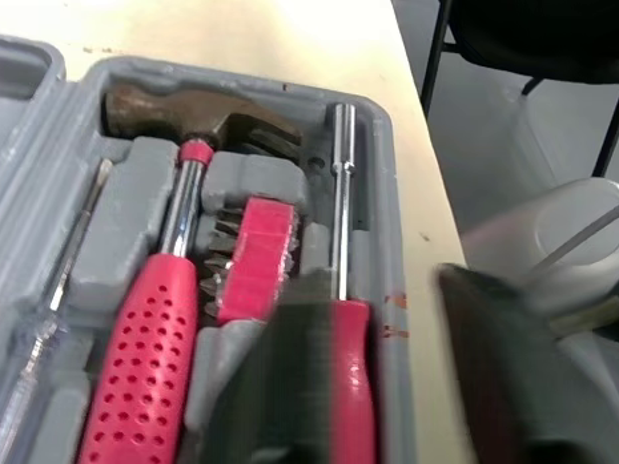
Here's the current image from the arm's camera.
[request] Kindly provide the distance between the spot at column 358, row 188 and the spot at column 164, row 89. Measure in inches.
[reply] Close to 3.2 in.
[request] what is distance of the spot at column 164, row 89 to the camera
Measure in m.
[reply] The spot at column 164, row 89 sits about 0.198 m away.
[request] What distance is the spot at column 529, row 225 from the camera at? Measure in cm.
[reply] 33.3 cm from the camera.
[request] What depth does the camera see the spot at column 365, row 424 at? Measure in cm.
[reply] It's about 12.7 cm away.
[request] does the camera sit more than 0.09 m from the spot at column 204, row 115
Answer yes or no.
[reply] Yes.
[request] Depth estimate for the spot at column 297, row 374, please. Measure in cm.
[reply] Approximately 6.7 cm.
